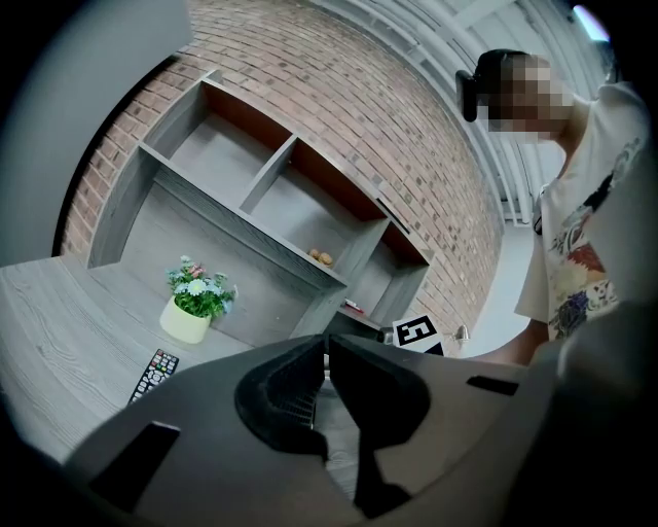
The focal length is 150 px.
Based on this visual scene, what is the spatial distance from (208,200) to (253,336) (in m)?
0.419

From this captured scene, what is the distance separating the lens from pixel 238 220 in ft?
1.202

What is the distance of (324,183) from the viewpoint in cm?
41.9

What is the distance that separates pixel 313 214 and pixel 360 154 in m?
0.297

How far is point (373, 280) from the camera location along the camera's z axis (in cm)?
56.6

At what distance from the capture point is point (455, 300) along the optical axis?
0.847 m

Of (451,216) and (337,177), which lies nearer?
(337,177)

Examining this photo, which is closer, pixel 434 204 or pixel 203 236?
pixel 203 236

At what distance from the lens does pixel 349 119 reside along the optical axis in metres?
0.460

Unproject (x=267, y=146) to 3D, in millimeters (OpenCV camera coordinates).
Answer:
(-171, -329, 371)

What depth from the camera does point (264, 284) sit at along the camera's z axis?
434 mm

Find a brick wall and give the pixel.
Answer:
[339, 93]

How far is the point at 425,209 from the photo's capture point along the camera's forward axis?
633 mm

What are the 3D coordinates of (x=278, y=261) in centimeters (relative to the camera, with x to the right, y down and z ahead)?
(-13.9, 0.2, 42.6)

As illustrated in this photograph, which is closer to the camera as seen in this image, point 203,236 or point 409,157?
point 203,236

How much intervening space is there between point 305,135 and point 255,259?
427 mm

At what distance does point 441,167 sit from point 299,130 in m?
0.753

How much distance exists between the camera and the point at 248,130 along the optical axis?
32.9 cm
